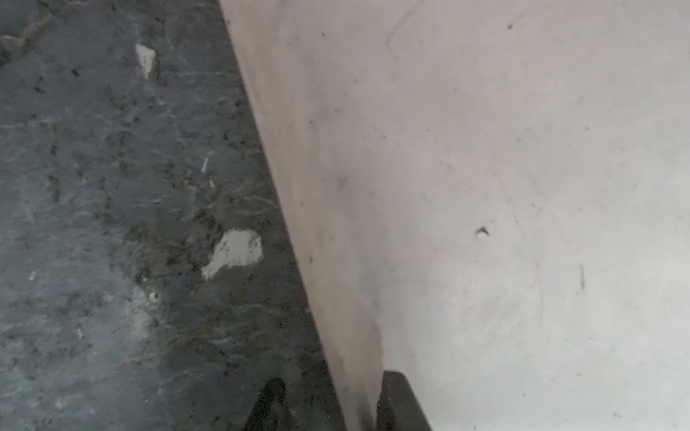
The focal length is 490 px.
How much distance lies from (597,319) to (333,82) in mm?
72

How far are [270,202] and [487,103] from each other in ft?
0.148

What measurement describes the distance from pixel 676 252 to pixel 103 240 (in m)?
0.115

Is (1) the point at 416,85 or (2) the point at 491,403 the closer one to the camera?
(1) the point at 416,85

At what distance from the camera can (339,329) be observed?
3.97 inches

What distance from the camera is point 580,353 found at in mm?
109

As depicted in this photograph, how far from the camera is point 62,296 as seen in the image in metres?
0.096

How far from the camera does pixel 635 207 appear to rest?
100 millimetres

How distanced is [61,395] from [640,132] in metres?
0.125

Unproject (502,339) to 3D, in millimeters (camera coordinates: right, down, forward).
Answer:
(32, 23, 106)

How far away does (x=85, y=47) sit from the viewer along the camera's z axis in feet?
0.270

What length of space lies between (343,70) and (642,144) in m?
0.061

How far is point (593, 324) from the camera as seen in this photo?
0.351 feet

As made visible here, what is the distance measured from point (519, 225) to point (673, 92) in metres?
0.038

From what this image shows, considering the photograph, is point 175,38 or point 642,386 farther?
point 642,386

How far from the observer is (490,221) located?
3.87 inches

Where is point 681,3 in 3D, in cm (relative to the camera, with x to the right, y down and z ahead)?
(6.4, -3.8, 8.9)

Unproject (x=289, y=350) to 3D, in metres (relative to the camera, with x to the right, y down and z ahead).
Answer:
(-0.011, 0.025, 0.104)

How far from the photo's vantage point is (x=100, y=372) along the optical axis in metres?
0.101

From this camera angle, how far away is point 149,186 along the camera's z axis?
0.299 ft
